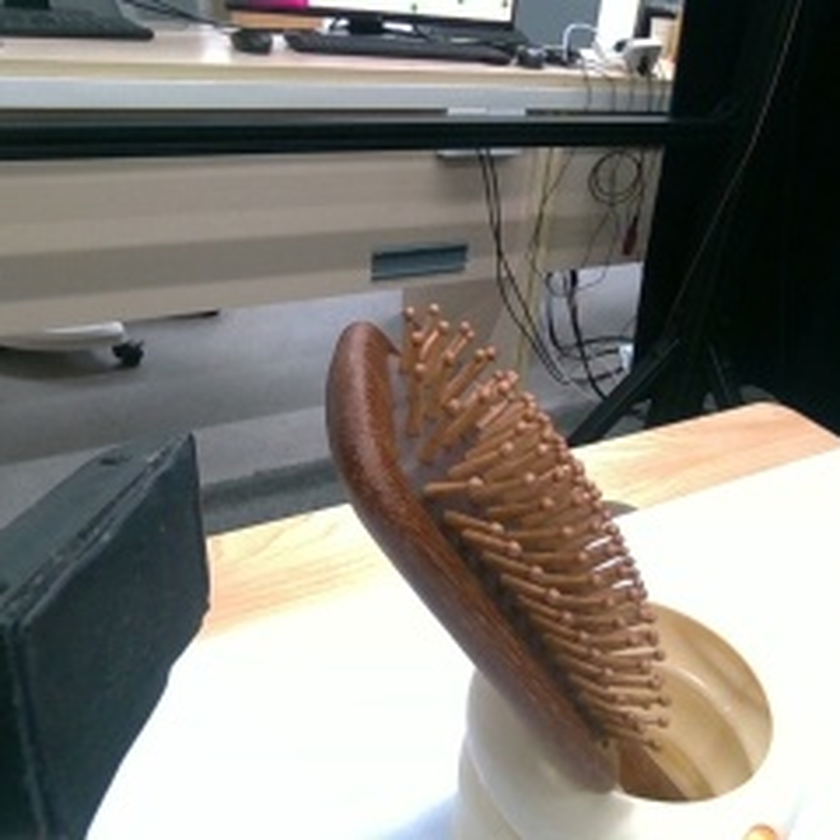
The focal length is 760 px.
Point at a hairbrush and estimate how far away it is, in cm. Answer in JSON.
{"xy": [474, 498], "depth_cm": 14.8}
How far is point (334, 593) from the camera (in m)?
0.39
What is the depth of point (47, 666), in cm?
6.2
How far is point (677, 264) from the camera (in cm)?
144.5
